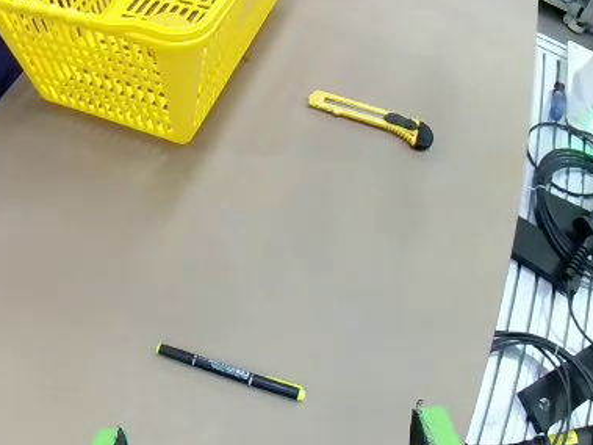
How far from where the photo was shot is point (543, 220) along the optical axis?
0.761 m

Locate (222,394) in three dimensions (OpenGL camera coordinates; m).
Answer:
(-0.061, -0.146, -0.464)

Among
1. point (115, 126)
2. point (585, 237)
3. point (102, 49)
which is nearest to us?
point (102, 49)

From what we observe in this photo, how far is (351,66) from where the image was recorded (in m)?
0.675

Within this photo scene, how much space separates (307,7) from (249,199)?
0.317 meters

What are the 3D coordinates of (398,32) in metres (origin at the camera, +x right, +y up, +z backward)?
(0.139, 0.253, -0.722)

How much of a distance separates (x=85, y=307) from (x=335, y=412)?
24.3 centimetres

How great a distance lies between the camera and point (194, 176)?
570 mm

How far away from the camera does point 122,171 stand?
56.2 cm

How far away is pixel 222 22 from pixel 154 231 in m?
0.207

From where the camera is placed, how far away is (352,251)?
54.9 centimetres

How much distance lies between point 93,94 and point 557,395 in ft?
2.092

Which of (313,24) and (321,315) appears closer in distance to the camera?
(321,315)

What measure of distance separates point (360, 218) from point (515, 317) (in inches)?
11.33

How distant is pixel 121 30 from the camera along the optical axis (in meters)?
0.408

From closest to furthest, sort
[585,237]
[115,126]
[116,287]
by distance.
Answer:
[116,287] < [115,126] < [585,237]

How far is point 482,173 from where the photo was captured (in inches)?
24.45

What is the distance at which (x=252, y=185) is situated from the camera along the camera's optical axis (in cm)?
57.3

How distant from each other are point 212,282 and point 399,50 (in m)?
0.395

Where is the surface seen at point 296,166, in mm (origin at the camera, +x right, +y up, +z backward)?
(1, 58, -591)

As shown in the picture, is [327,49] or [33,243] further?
[327,49]

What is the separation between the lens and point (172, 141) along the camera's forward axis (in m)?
0.587
